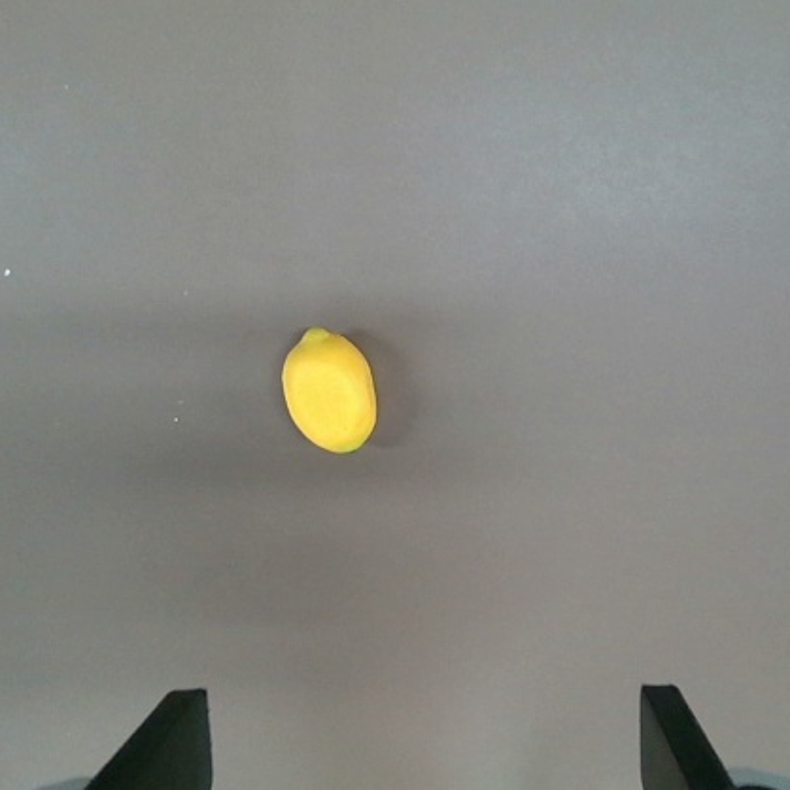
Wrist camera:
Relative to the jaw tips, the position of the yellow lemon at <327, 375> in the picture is higher.
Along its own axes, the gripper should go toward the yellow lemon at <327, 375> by 9cm left and 6cm up.
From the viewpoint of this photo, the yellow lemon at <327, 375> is 50cm away.
